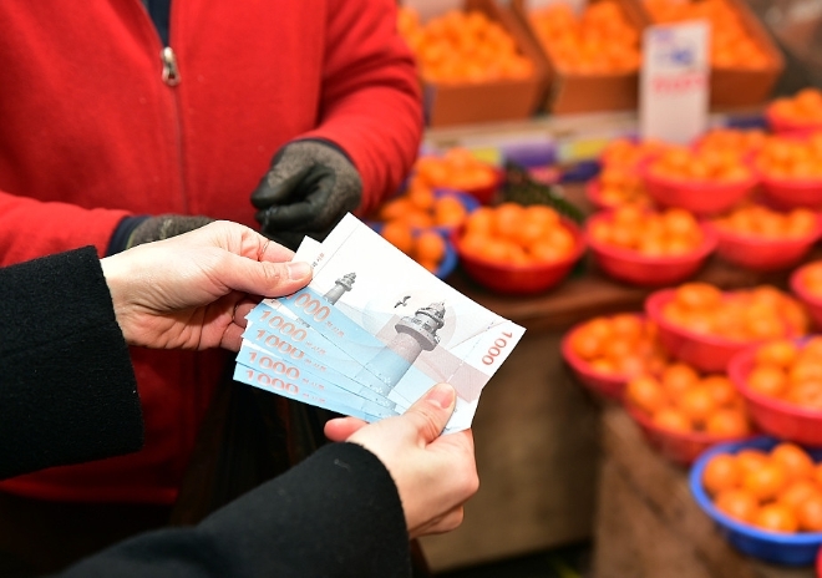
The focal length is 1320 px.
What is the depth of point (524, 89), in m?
2.682
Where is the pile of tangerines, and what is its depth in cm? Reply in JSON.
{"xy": [736, 313], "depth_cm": 212.8}
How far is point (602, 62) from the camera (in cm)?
279.2
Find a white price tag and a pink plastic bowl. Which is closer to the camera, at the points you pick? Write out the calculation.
White price tag: at (675, 81), depth ≈ 269.3 cm
Pink plastic bowl: at (521, 273), depth ≈ 219.5 cm
Compare the depths: 219.5 < 269.3
Closer to the camera: pink plastic bowl
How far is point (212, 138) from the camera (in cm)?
164.0
